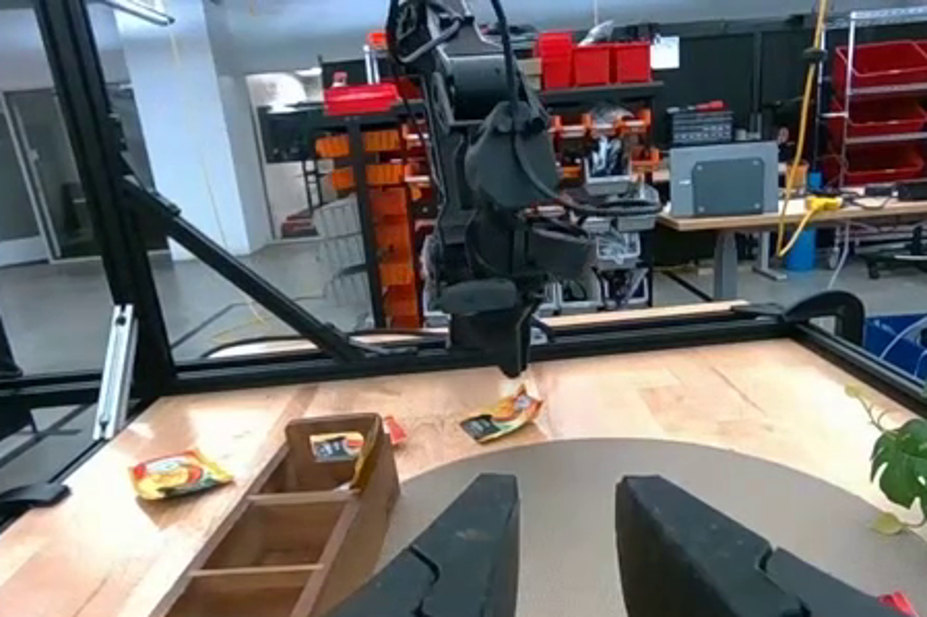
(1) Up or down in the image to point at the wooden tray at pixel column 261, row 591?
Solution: down
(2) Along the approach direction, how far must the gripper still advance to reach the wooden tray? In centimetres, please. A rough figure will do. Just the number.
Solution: 18
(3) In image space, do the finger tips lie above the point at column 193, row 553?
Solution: yes
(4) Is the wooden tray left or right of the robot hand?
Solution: left
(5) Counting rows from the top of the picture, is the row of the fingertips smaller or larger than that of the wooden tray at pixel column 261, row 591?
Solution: smaller
